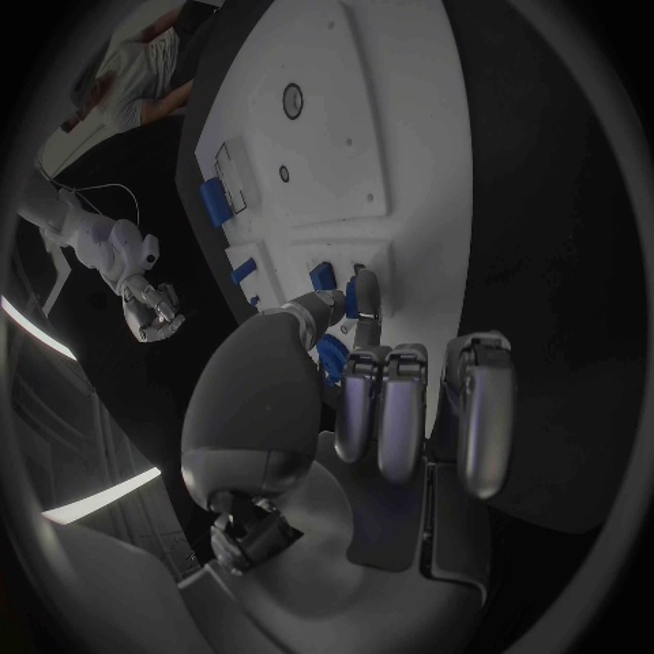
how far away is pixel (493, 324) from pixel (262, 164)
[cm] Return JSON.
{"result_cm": 23.5}
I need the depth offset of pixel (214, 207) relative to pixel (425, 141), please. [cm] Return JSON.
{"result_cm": 15.6}
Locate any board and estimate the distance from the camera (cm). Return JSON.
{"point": [368, 124], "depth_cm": 7.8}
